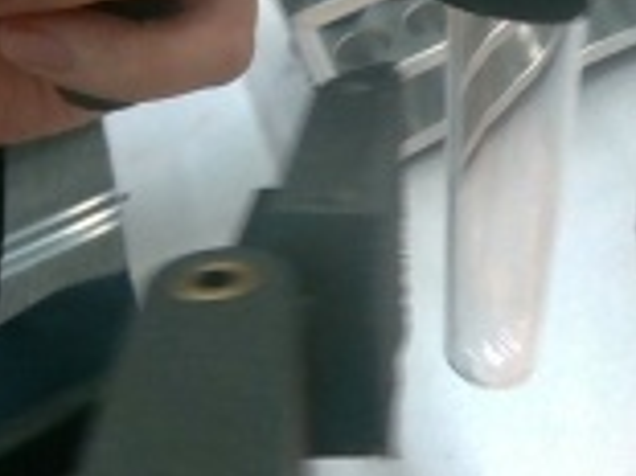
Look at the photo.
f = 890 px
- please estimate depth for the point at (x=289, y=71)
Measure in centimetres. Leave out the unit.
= 35.6
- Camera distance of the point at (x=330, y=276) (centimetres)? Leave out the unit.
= 8.0
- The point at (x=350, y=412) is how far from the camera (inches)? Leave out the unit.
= 3.3
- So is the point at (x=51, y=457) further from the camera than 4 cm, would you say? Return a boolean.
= True
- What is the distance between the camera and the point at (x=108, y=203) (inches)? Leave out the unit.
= 54.5
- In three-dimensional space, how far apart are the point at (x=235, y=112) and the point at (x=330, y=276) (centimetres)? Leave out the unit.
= 27.6
